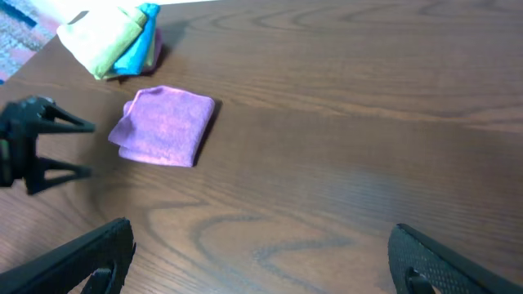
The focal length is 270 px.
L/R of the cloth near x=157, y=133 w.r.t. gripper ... Left.
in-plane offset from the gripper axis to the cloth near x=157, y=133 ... Left by 6.6 inches; down by 3.5 inches.
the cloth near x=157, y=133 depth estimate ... 16.9 inches.
